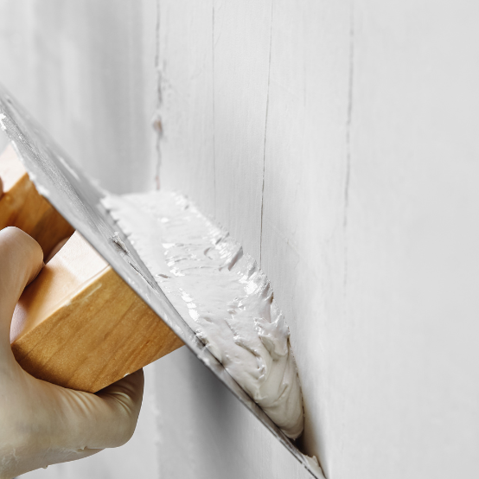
Prompt: What is the distance between the camera and the smear of plaster near (217, 297) (mm)? Roughly is fine. Answer in JSON.
Response: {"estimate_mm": 453}

